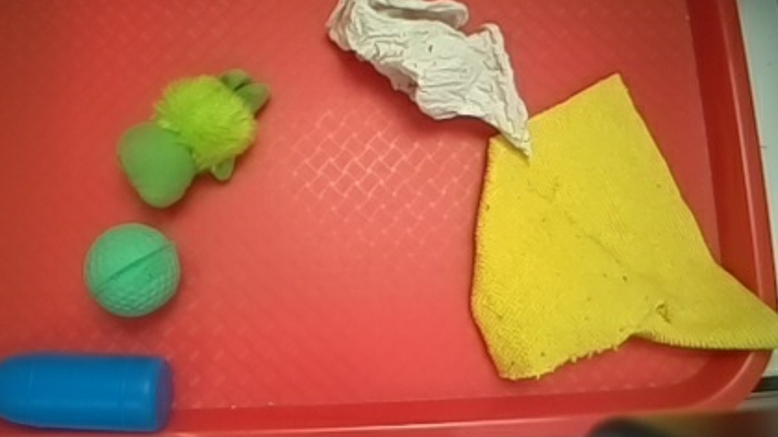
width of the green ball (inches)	1.5
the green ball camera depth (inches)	9.8
